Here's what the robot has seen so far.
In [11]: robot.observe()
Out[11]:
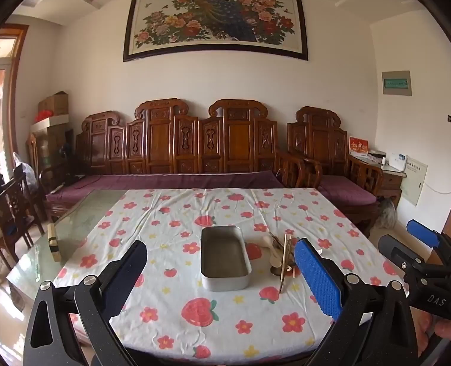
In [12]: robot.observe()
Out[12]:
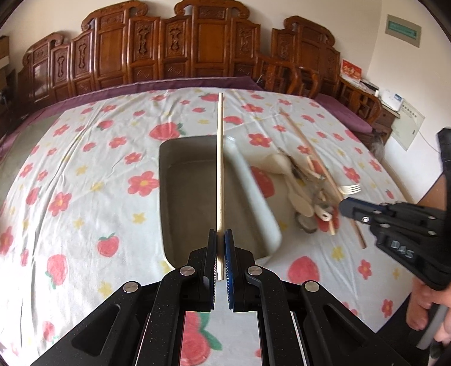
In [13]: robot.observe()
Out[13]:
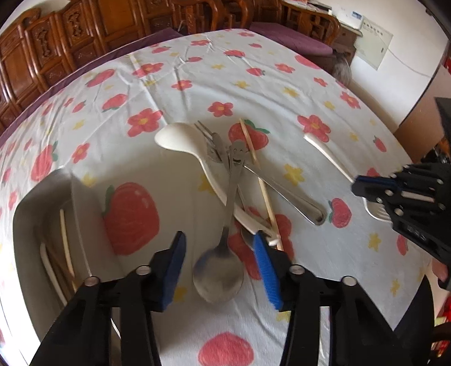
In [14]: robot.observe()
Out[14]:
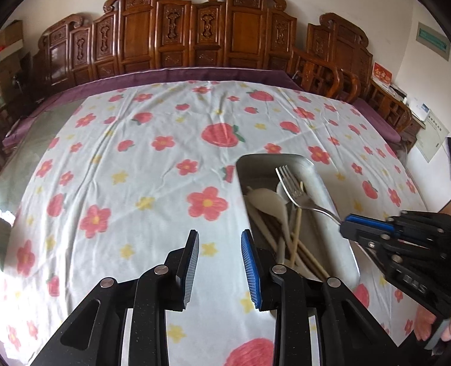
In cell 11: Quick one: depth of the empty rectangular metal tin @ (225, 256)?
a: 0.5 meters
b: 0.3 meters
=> a
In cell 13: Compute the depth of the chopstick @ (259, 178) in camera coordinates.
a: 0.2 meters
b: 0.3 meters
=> a
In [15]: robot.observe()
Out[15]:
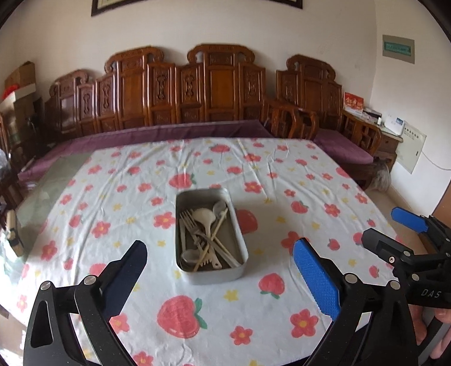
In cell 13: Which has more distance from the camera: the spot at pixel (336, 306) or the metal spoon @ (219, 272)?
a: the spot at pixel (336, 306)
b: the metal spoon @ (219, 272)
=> b
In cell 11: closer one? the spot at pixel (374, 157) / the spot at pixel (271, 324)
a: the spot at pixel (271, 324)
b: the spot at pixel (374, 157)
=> a
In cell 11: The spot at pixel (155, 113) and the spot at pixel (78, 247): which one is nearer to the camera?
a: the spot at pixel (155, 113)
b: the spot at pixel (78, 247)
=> b
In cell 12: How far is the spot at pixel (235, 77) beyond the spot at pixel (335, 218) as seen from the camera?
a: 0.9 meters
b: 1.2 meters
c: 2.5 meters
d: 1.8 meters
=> a
